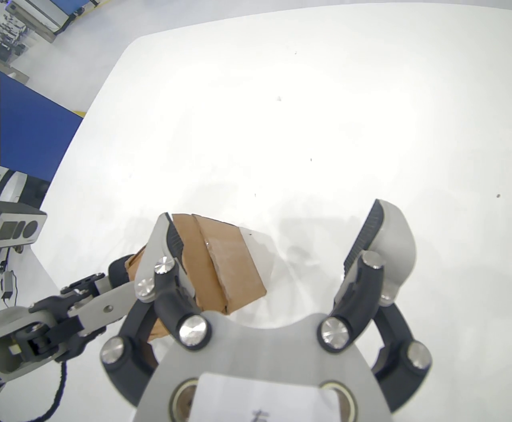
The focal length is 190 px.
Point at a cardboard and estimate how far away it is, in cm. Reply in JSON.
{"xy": [219, 265], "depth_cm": 14.3}
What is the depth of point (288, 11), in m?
0.300
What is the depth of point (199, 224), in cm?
15.4
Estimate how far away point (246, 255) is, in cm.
20.2
